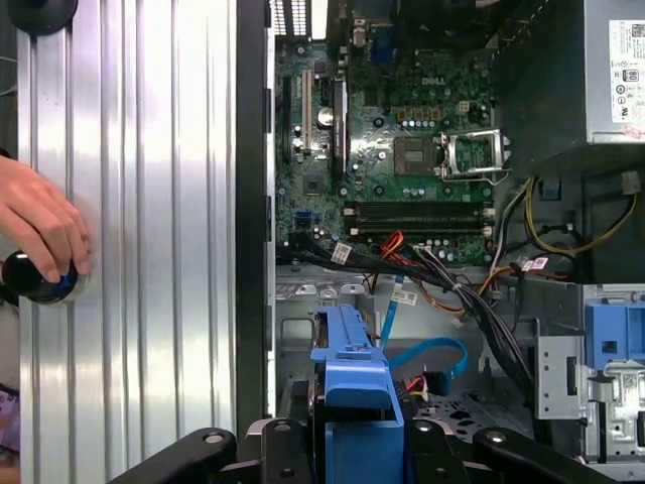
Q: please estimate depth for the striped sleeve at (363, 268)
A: No striped sleeve in view, so I can't say.
